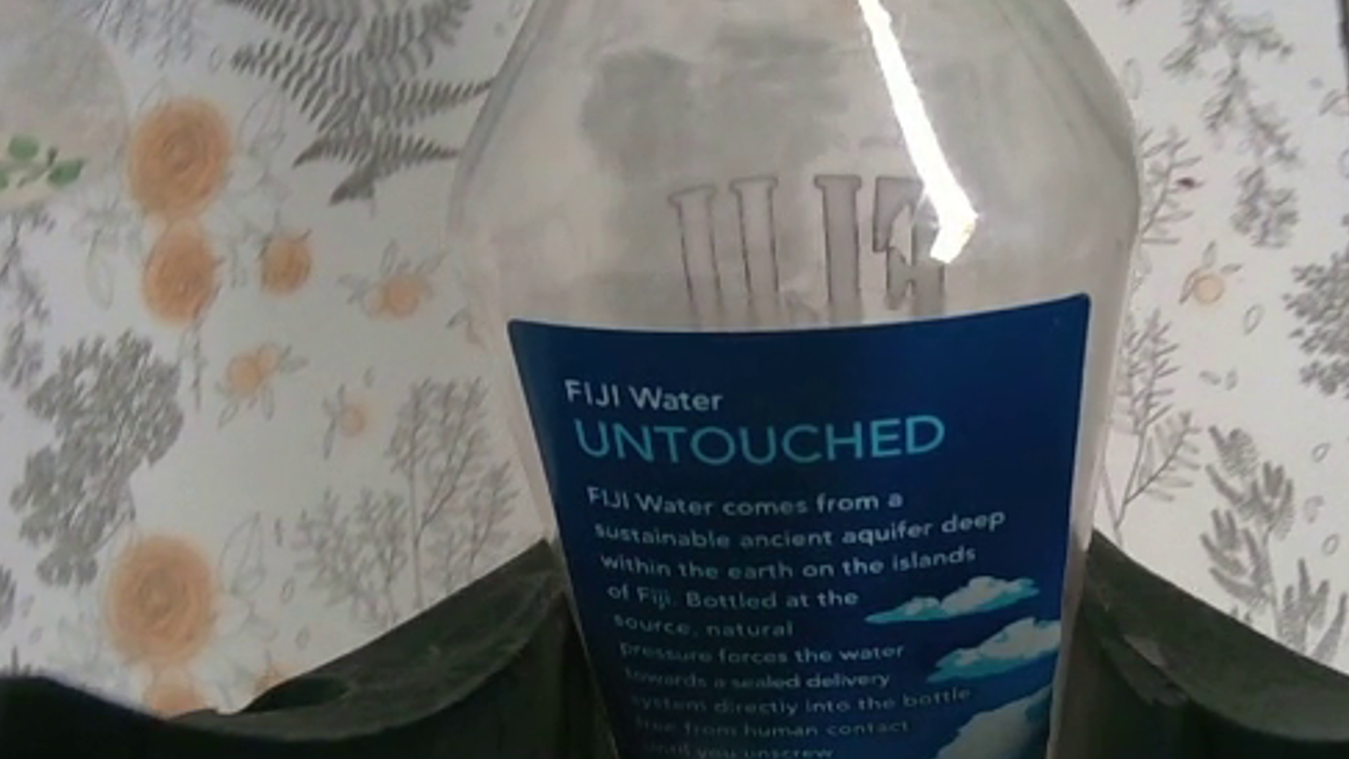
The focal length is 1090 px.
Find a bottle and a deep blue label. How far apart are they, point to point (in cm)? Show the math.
Bottle: at (793, 203), depth ≈ 7.3 cm
Deep blue label: at (813, 519), depth ≈ 7.9 cm
Offset in the image plane ≈ 2.2 cm
Depth offset = 7.9 − 7.3 = 0.6 cm
Distance = √(offset in the image plane² + depth offset²) = √(2.2² + 0.6²) = 2.3 cm
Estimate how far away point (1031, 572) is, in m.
0.09
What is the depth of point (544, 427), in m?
0.08
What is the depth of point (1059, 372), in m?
0.08
